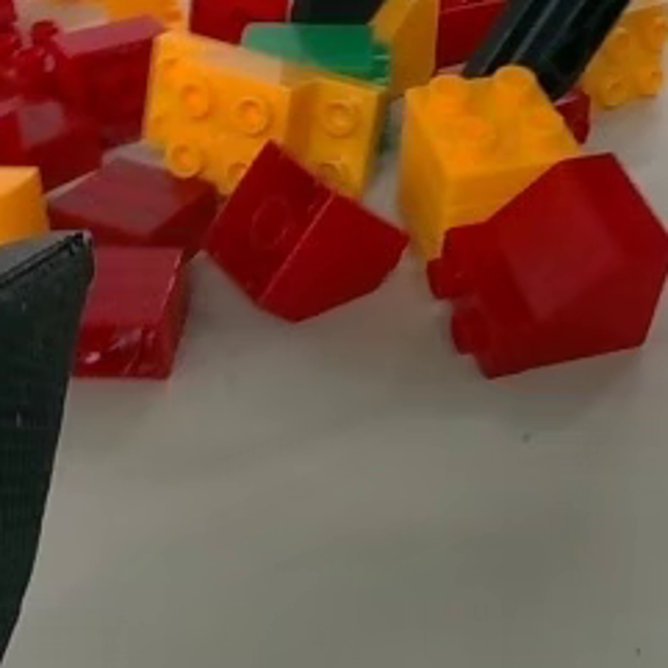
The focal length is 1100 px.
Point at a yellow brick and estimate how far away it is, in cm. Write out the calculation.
Location: (480, 137)
Endpoints: (399, 189), (539, 89)
Apparent size = sqrt((539 - 399)^2 + (189 - 89)^2) = 172 px
Actual size: about 4.2 cm
Distance = focal length * actual size / apparent size = 1100 * 4.2 / 172 = 26.9 cm
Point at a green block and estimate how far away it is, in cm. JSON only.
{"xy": [345, 51], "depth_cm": 30.4}
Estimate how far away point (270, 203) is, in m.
0.25
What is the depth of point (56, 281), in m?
0.09
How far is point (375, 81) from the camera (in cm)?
28.6
